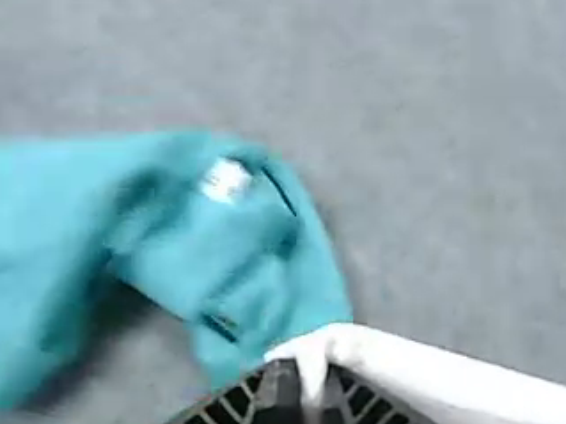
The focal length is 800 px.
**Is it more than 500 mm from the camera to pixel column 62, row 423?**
No.

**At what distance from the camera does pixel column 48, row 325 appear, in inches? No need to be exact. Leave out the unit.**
13

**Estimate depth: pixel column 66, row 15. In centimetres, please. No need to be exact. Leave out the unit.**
46

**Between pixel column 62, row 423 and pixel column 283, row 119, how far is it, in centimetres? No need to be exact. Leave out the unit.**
17

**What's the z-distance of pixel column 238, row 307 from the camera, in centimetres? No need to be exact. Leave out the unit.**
32

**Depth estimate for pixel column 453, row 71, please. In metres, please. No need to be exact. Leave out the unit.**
0.41

